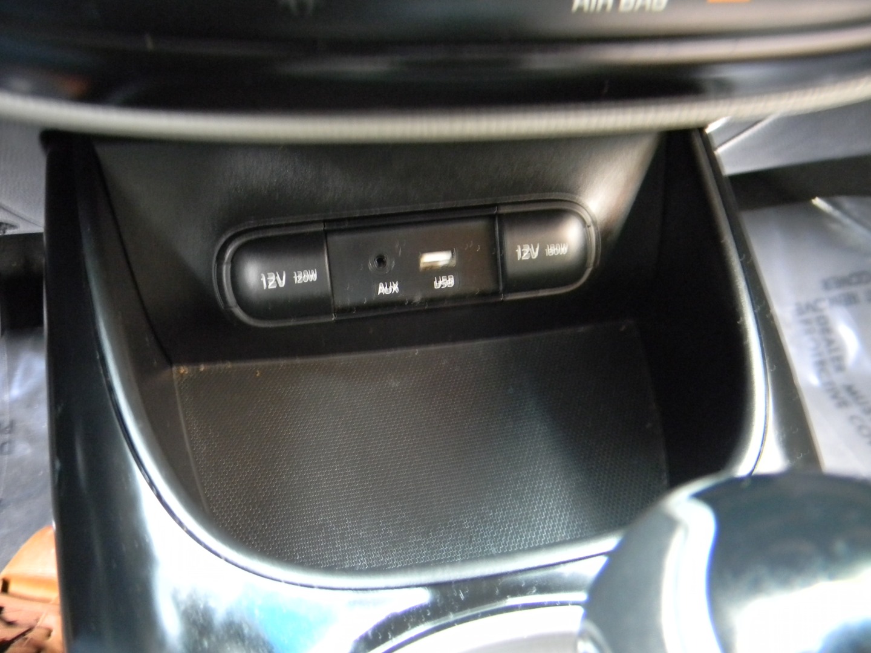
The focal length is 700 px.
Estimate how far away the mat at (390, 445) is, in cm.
21.9
